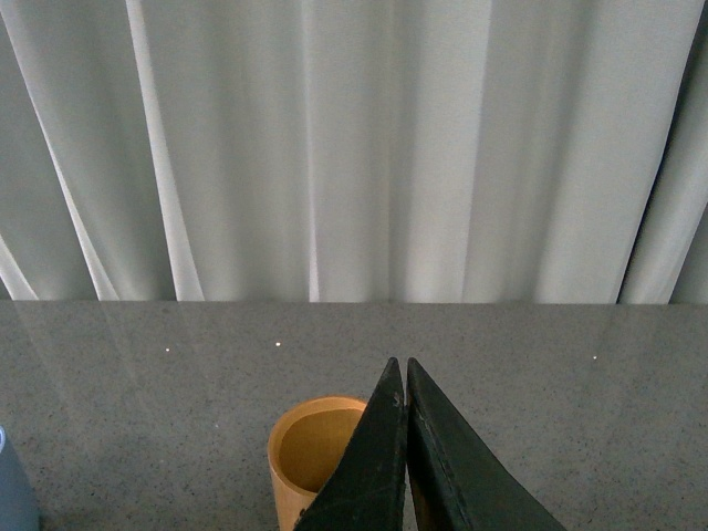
Q: Determine whether the spot at column 551, row 79 or the spot at column 639, row 312 is closer to the camera.
A: spot at column 551, row 79
Q: What distance is the spot at column 239, row 371 from the camera at (m)?
A: 0.538
Q: Report the depth value at the spot at column 431, row 302. I need it in m.
A: 0.668
Q: Please report the distance between the lens and the spot at column 12, row 375. I need it in m.
A: 0.540
Q: Between the spot at column 245, row 128 and the spot at column 133, row 474, which is at greater depth?
A: spot at column 245, row 128
